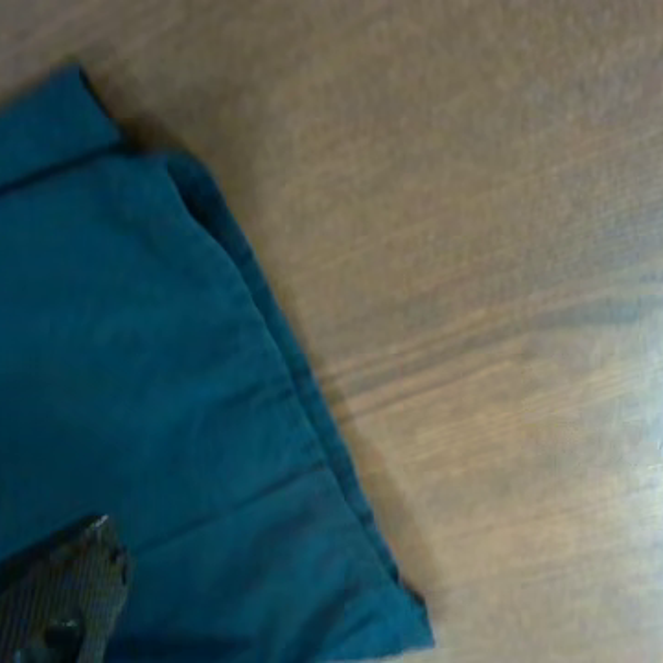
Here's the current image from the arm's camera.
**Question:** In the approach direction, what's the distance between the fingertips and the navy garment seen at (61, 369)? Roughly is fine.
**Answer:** about 18 cm

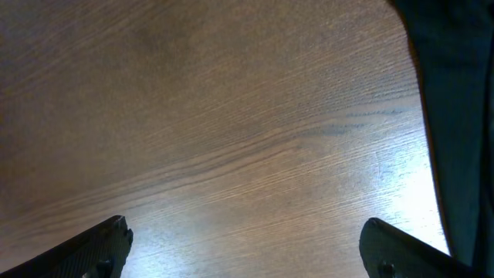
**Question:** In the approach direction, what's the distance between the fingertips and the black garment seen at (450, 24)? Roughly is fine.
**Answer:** about 14 cm

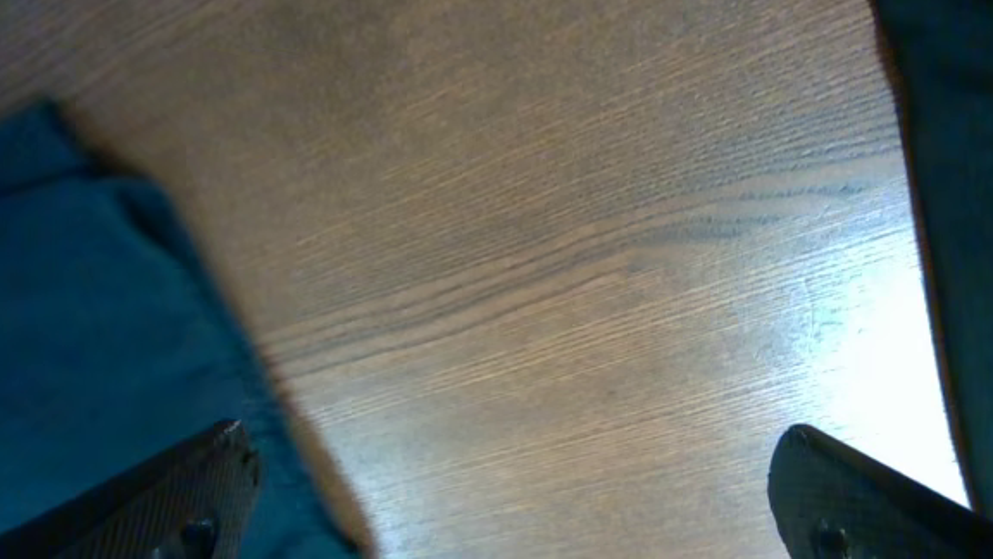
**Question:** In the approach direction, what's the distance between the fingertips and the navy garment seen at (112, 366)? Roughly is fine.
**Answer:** about 18 cm

